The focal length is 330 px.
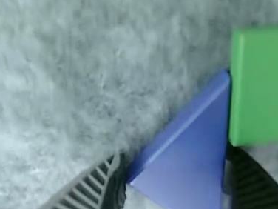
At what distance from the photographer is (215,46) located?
10.3cm

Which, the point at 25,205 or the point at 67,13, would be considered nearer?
the point at 67,13

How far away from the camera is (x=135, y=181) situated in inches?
4.46

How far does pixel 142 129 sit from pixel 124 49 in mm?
28

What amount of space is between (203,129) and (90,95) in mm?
39

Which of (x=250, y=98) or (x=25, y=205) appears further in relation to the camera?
(x=25, y=205)

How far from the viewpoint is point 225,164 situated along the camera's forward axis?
4.44 inches

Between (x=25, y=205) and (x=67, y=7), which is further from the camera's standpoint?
(x=25, y=205)

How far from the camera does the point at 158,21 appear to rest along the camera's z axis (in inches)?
3.99

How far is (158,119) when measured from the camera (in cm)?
11.4

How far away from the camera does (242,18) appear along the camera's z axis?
100 mm

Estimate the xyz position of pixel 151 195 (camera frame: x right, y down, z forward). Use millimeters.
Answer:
(4, 32, 116)

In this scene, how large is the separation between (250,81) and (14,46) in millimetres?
72

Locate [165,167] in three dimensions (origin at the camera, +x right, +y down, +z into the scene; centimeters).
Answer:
(0.9, 2.1, 11.1)

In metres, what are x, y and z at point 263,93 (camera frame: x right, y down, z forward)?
(0.037, -0.003, 0.099)

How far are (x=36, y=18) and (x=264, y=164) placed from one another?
3.59 inches

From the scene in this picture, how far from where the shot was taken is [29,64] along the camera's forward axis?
0.354 feet

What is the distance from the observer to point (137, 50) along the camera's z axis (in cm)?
10.5

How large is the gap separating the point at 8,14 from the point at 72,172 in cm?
5.7

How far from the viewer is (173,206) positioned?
0.387 ft
